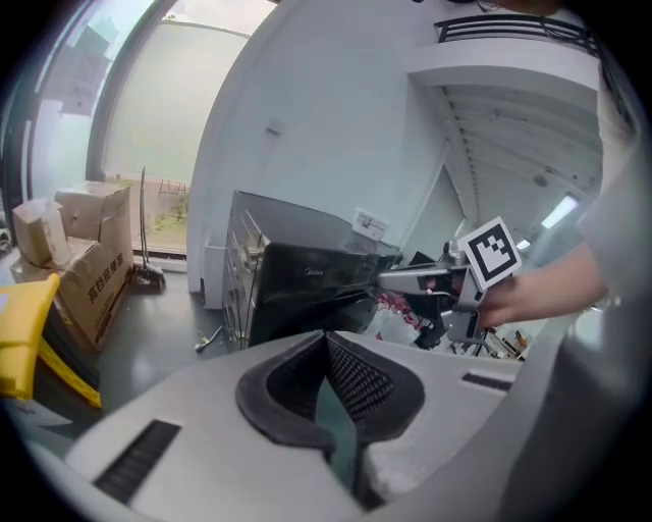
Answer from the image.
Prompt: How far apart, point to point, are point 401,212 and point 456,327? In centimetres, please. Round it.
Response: 192

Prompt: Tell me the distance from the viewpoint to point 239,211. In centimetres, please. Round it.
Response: 42

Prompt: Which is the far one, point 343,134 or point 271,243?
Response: point 343,134

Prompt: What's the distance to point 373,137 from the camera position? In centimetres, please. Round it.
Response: 106

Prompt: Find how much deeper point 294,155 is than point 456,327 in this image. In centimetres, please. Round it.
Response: 73

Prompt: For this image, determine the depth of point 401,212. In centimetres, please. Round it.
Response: 177

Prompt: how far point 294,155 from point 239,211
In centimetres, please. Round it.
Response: 71

